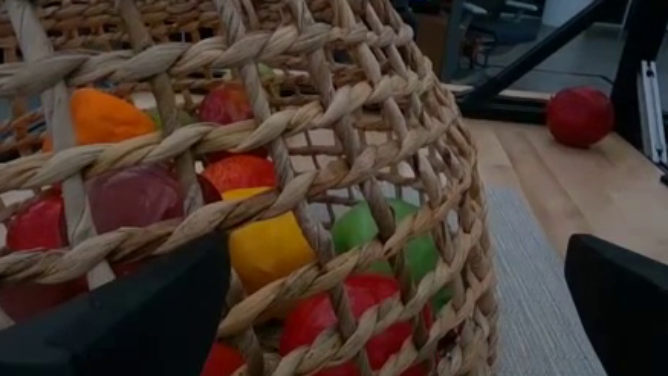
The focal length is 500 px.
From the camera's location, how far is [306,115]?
156 millimetres

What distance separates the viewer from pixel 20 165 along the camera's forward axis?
14.2 cm

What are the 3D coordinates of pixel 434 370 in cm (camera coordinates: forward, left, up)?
(19.5, -4.0, -7.2)

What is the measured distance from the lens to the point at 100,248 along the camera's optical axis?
5.62 inches

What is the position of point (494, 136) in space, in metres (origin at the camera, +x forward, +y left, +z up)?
(0.685, -0.227, 0.072)

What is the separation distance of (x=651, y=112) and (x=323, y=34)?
2.140ft

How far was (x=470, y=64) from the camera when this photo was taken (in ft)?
11.054

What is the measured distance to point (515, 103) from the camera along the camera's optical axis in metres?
0.771

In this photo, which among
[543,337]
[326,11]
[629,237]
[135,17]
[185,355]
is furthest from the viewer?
[629,237]

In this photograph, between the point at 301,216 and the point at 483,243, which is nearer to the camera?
the point at 301,216

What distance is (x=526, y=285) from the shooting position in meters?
0.384

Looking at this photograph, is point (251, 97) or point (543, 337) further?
point (543, 337)

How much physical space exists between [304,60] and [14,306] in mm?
111

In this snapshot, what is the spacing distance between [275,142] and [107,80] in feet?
0.166

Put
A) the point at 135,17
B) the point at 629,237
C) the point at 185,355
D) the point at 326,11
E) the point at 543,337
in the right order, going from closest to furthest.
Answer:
the point at 185,355, the point at 135,17, the point at 326,11, the point at 543,337, the point at 629,237

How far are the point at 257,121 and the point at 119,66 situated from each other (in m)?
0.041

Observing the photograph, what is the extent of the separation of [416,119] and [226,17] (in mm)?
78

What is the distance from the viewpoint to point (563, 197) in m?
0.523

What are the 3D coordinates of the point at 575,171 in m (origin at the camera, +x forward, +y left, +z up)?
(0.588, -0.296, 0.020)

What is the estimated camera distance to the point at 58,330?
0.226ft

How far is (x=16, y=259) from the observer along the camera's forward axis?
0.464 ft

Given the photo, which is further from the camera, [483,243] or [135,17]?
[483,243]

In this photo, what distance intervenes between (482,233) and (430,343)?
0.055 metres
